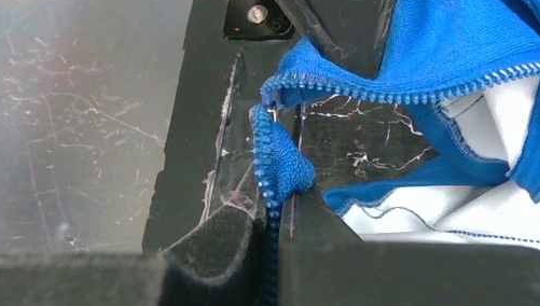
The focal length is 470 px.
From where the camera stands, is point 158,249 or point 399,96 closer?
point 399,96

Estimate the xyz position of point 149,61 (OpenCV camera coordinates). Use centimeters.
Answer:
(-12.0, -9.2, 47.2)

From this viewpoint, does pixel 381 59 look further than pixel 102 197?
No

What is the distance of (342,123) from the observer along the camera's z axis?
1.261 ft

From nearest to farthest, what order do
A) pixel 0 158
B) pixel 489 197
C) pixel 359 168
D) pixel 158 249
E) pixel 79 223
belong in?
1. pixel 489 197
2. pixel 359 168
3. pixel 158 249
4. pixel 79 223
5. pixel 0 158

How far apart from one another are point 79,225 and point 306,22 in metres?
0.37

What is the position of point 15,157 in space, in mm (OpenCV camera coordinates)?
(-255, 4, 489)

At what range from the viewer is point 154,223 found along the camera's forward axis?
0.41 metres

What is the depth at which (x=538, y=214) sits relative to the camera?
10.70 inches

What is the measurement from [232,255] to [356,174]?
300 mm

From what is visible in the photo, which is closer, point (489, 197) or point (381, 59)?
point (381, 59)

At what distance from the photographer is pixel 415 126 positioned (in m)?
0.36

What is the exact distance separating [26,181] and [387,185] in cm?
35.1

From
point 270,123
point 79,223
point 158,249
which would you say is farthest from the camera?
point 79,223

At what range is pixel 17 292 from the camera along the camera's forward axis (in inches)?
1.34

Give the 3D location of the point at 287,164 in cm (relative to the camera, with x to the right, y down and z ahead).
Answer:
(0.4, 0.3, 11.5)

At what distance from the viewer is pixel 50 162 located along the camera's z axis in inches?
18.61

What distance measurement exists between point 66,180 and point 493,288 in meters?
0.47

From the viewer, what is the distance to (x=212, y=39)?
455mm

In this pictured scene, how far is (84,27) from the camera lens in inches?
20.43

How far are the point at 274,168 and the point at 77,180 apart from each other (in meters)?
0.39

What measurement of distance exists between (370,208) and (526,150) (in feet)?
0.46

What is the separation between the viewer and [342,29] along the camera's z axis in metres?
0.13
